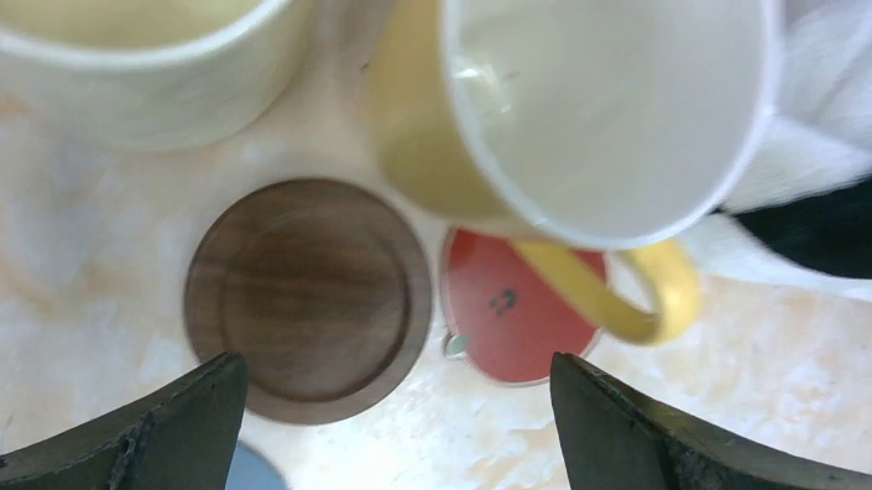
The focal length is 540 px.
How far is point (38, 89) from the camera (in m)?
0.107
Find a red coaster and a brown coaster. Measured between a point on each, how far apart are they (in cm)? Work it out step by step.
Red coaster: pixel (516, 324), depth ≈ 22.6 cm
Brown coaster: pixel (308, 279), depth ≈ 19.0 cm
Difference across the image ≈ 8.4 cm
Depth difference = 22.6 − 19.0 = 3.6 cm
Distance = √(difference across the image² + depth difference²) = √(8.4² + 3.6²) = 9.1 cm
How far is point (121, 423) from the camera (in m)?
0.094
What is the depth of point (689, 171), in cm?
12.1
